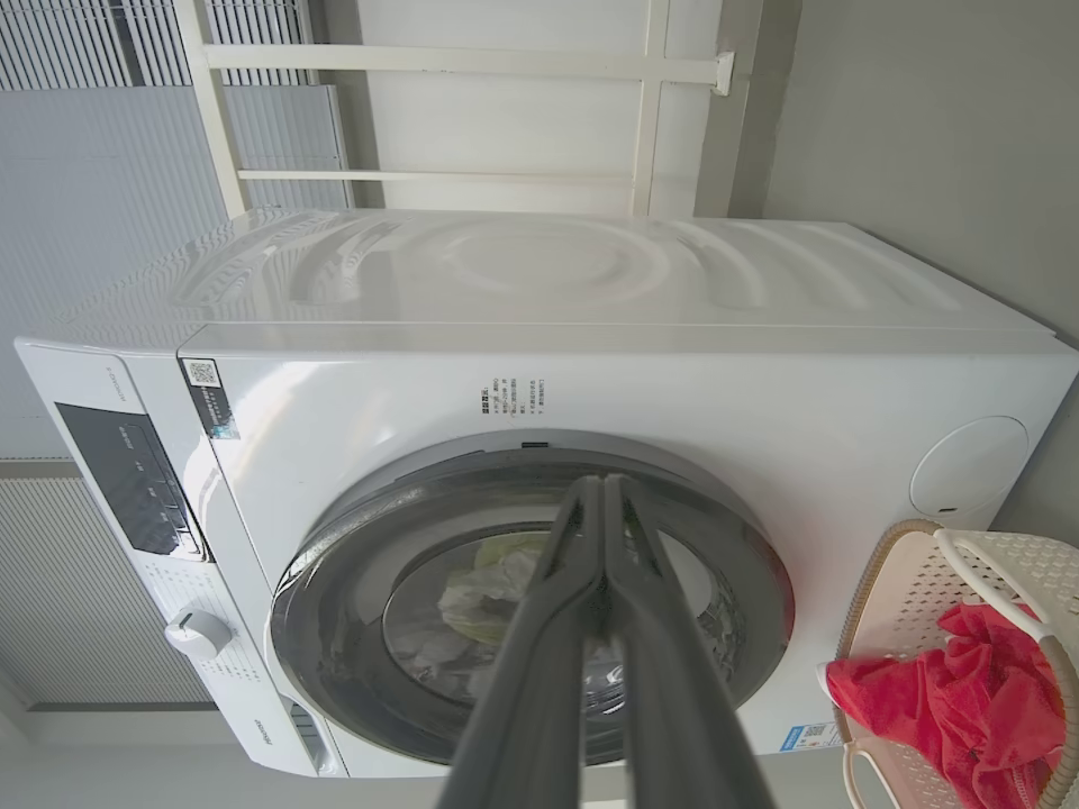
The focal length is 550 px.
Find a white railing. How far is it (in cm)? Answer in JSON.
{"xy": [649, 69], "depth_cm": 92.4}
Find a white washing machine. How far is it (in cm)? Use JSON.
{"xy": [339, 394], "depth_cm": 37.4}
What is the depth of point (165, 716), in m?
1.72
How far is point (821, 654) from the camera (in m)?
0.57
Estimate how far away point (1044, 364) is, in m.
0.40
